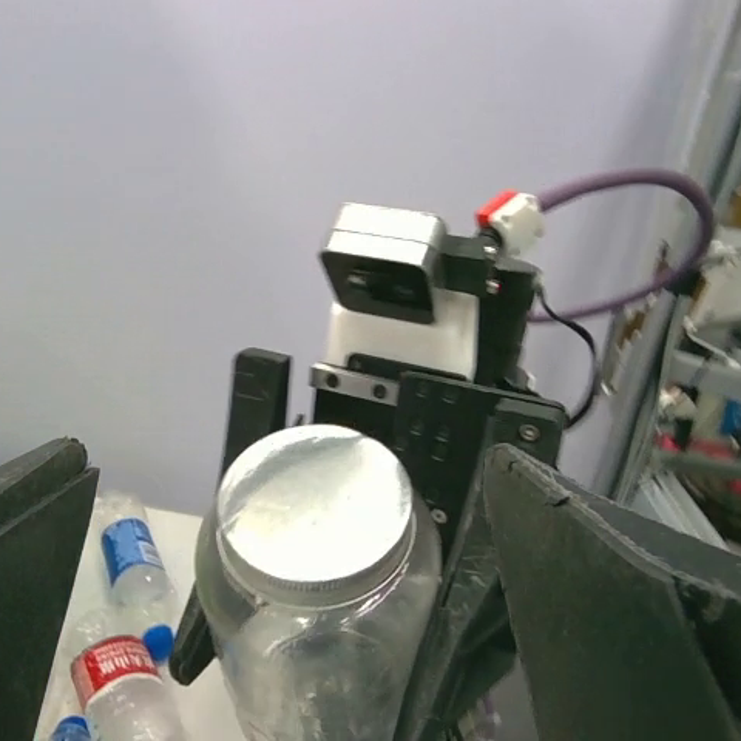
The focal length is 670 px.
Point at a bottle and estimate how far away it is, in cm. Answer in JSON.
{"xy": [125, 698], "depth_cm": 55.1}
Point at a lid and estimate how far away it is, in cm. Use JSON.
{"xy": [312, 502], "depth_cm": 18.0}
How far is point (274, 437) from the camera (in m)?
0.198
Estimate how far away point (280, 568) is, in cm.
16.5
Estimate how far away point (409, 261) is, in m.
0.222
